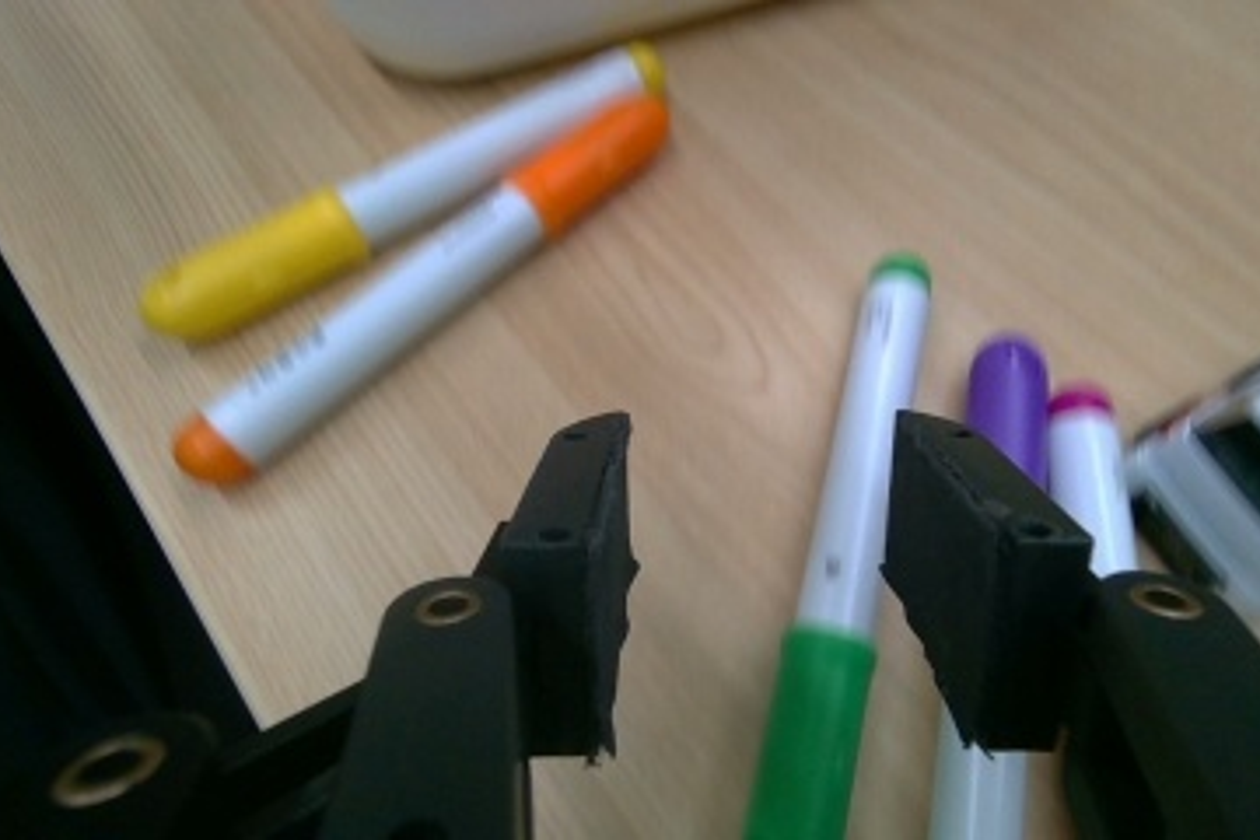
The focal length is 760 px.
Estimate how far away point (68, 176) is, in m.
0.19
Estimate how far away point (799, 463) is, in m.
0.16
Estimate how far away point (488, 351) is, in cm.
17.2
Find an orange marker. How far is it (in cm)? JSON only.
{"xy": [309, 376], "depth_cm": 15.2}
